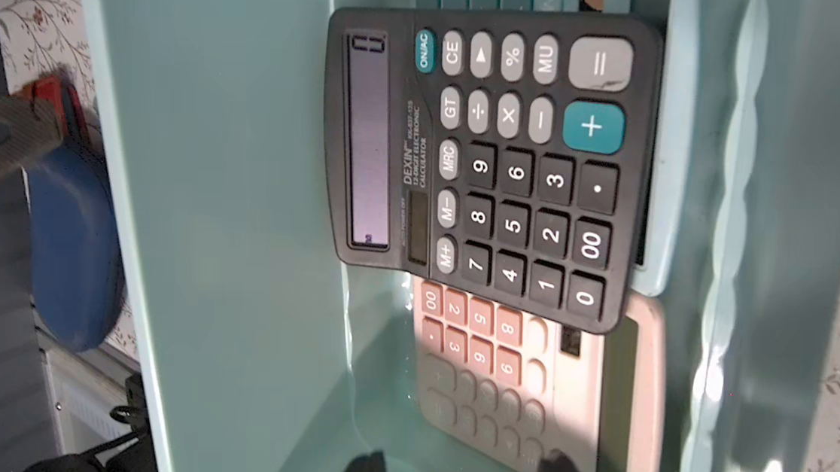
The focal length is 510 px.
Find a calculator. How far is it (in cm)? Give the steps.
Position in the image: (489, 114)
Edges: (325, 144), (648, 178)
Apparent size = sqrt((648 - 325)^2 + (178 - 144)^2) = 325 px
Physical size: about 14.7 cm
Depth = focal length * physical size / apparent size = 510 * 14.7 / 325 = 23.1 cm
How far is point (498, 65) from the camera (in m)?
0.21
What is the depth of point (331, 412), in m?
0.28
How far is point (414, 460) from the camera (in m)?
0.29
